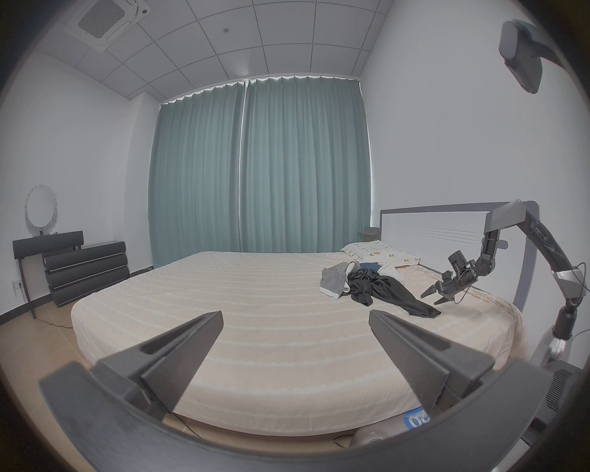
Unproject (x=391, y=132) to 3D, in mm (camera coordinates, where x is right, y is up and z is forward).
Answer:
(983, 1050, 1283)

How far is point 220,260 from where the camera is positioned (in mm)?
1350

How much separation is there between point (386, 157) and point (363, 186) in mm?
517

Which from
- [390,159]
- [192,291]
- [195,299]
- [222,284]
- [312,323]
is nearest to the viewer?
[312,323]

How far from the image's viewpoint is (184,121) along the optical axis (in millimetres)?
1830

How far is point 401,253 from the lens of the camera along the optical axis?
3.564 feet

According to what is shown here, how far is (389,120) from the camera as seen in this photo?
126.9cm

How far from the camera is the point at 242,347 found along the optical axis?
388 mm

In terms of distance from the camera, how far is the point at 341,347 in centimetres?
38.9

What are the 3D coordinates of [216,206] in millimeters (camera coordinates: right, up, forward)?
(-1043, 388, 1981)

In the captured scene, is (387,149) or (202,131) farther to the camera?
(202,131)

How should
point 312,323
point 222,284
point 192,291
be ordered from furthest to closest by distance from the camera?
point 222,284 → point 192,291 → point 312,323

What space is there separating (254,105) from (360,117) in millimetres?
1471

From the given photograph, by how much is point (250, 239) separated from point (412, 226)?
1777 mm

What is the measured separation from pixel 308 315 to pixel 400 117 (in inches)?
68.67

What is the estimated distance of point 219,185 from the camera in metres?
1.95

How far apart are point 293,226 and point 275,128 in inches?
51.71

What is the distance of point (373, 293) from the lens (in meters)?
0.69

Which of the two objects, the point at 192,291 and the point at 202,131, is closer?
the point at 192,291

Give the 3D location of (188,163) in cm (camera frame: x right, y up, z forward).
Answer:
(-152.1, 104.5, 191.2)

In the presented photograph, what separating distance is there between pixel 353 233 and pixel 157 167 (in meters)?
3.13

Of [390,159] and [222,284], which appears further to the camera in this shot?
[390,159]

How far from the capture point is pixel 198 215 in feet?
6.57
